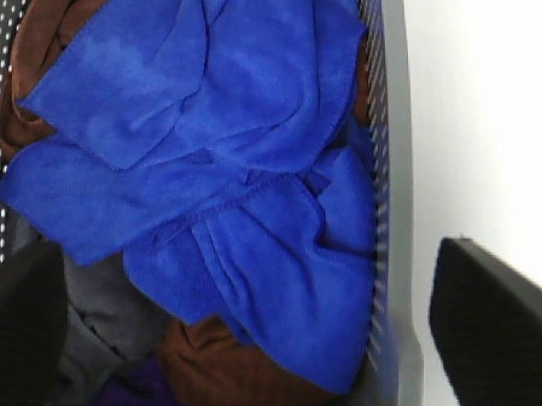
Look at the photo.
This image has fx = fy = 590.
With respect to the fingers, the blue cloth @ (214, 140) is located on the left.
In the gripper's forward direction, the gap from the tips to the blue cloth @ (214, 140) measures 26cm.
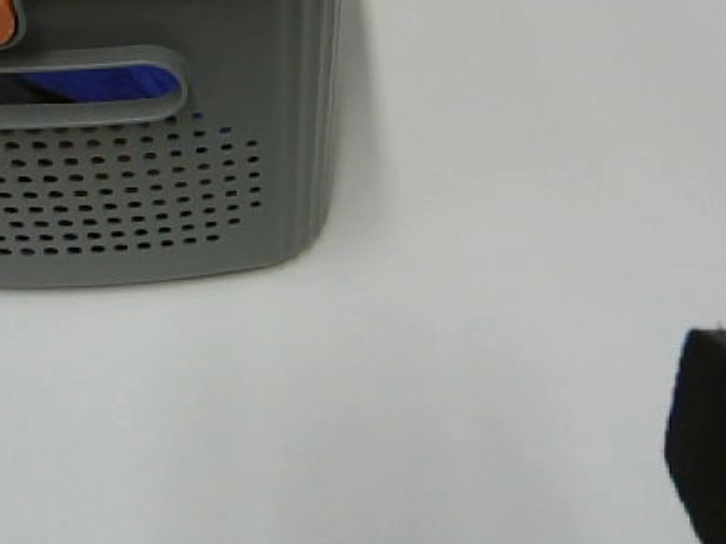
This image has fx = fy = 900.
With respect to the fingers, the grey basket @ (86, 182) is located on the left.
In the gripper's forward direction, the gap from the tips to the grey basket @ (86, 182) measures 24cm.
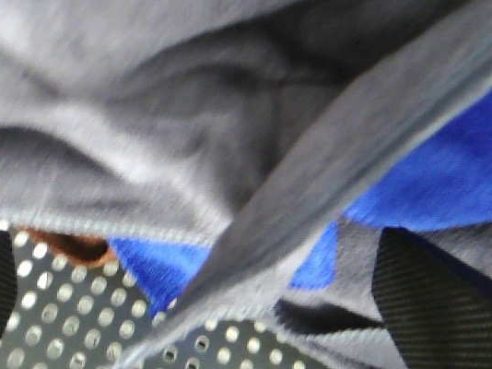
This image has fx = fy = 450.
With respect to the fingers, the blue cloth @ (437, 181) is located on the right.
